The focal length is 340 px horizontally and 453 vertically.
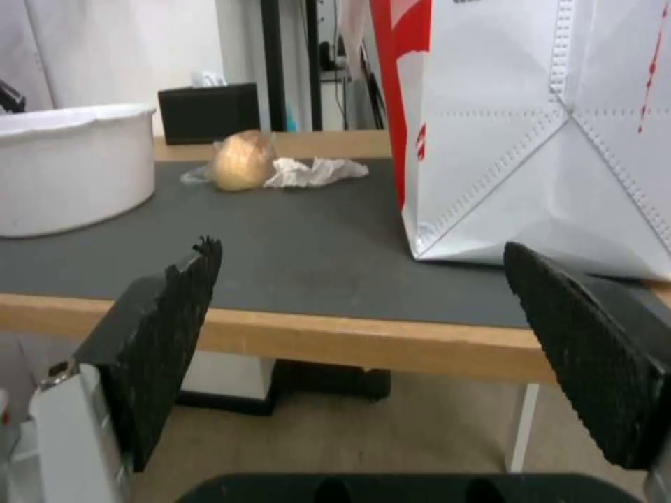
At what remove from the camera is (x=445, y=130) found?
0.267 m

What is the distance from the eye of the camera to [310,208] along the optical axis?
1.391 feet

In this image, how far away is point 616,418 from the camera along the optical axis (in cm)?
7.5

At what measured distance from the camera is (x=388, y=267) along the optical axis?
11.79 inches

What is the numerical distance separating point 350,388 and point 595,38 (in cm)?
115.2

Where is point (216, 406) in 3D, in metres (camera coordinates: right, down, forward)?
(-0.439, 0.426, 1.233)

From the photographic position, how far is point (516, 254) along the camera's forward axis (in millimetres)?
117

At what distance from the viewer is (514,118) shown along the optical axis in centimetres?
24.5

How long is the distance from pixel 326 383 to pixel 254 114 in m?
0.777

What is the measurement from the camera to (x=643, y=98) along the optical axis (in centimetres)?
21.8

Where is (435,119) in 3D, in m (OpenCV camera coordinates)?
(0.078, -0.078, 0.268)

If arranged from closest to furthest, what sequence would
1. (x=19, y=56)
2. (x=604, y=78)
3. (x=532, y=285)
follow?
(x=532, y=285) → (x=604, y=78) → (x=19, y=56)

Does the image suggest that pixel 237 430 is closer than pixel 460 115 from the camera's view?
No

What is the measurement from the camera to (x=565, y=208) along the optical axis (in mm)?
246

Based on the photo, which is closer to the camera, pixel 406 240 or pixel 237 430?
pixel 406 240

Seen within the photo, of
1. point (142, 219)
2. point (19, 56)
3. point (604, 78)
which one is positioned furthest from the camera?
point (19, 56)

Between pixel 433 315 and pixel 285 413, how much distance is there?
3.515ft

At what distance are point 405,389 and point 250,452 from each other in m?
0.574

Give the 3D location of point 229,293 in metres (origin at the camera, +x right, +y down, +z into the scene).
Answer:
(-0.090, 0.027, 0.284)

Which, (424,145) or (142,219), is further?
(142,219)

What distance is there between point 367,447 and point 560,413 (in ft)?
2.182

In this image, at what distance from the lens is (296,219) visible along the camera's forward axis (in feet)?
1.306

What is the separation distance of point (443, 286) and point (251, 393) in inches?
44.19
